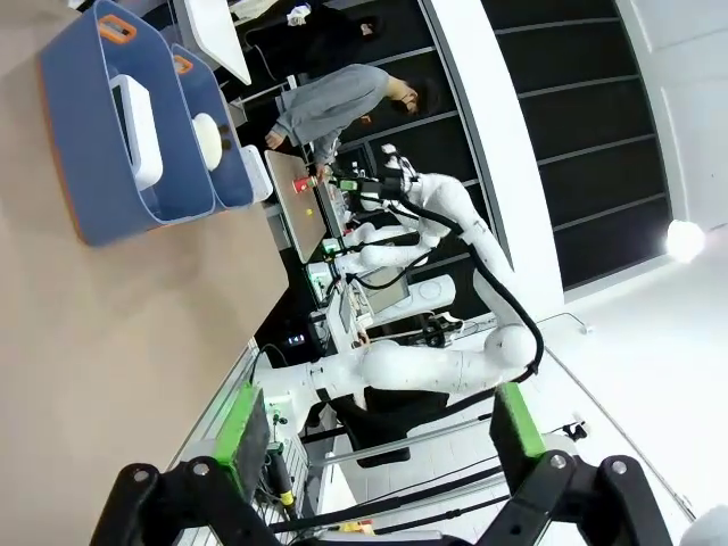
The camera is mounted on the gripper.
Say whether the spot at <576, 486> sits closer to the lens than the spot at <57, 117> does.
yes
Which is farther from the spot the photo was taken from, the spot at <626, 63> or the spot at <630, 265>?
I think the spot at <630, 265>.
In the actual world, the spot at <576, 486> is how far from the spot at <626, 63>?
The distance is about 5.44 m.
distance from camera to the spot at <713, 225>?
Maybe 3.46 m.
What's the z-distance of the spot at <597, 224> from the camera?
The camera is 4.34 m from the spot at <597, 224>.
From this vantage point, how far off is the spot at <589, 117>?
Estimated at 3.99 m.
